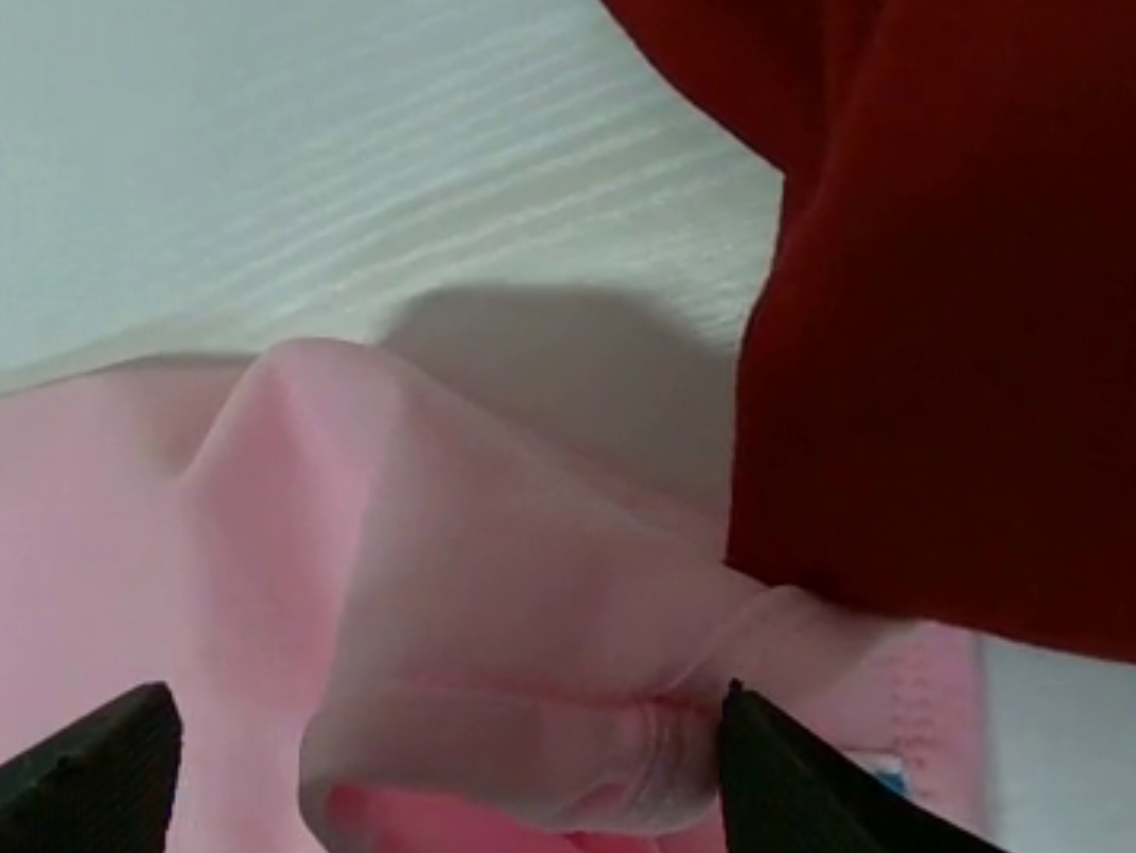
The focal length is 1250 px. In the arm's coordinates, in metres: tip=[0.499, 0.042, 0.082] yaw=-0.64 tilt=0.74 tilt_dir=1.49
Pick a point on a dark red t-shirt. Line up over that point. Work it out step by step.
Dark red t-shirt: pixel (1102, 214)
Where the gripper would land: (443, 714)
Offset right in the picture ≈ 0.064 m
Offset up in the picture ≈ 0.058 m
Picture right, in the arm's axes = (cos(yaw), sin(yaw)) = (cos(-0.64), sin(-0.64)) = (0.802, -0.597)
Picture up, in the arm's axes = (-sin(yaw), cos(yaw)) = (0.597, 0.802)
Move = offset right × picture right + offset up × picture up = 0.064 × (0.802, -0.597) + 0.058 × (0.597, 0.802) = (0.086, 0.008) m
New position = tip + move = (0.499, 0.042) + (0.086, 0.008) = (0.585, 0.050) m
Distance to move = √(0.086² + 0.008²) = 0.086 m
Lined up before moving (within 0.02 m)? 0.086 ≥ 0.02, so no
